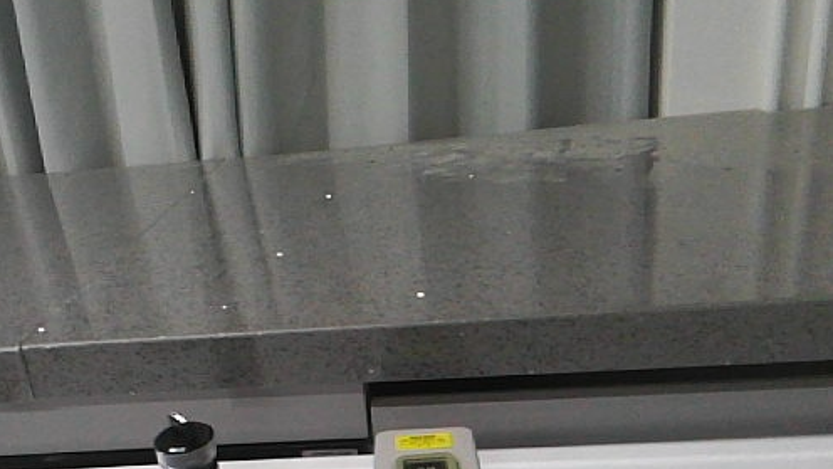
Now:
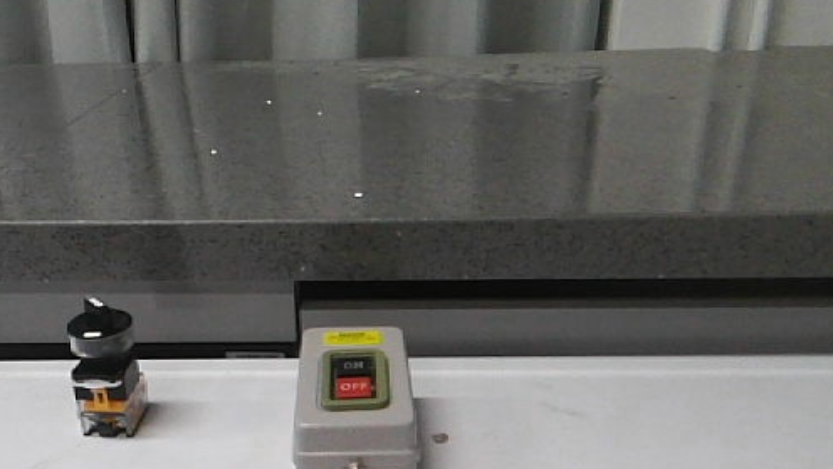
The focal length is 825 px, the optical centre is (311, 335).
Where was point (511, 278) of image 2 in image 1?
[576, 370]
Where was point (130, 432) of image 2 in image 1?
out of view
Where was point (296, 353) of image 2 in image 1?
[369, 451]
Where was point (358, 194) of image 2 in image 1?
[420, 294]
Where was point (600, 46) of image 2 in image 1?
[653, 110]
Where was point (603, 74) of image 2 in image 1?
[657, 146]
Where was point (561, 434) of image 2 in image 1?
out of view
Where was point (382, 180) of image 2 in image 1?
[442, 277]
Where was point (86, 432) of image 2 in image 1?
out of view
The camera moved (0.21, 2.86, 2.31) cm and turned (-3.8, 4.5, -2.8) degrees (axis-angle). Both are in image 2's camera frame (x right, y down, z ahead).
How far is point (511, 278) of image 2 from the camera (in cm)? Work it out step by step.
Match in image 1: (576, 370)
Lens distortion: small
With the camera's turn undone = (576, 370) rotated by (3.8, -4.5, 2.8) degrees = (505, 326)
Shift in y = 326 - 278 = 48 px
Pixels from centre = 326 - 335 = -9 px
Depth = (focal length * move down - pixels from centre * move ahead) / shift = (825 * 2.86 - (-9) * 2.31) / 48 = (2359.5 - (-20.79)) / 48 = 2380.29 / 48 = 49.6 cm
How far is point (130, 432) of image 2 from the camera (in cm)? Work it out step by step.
Match in image 1: out of view, so can't triangulate
Depth ≈ 46.6 cm
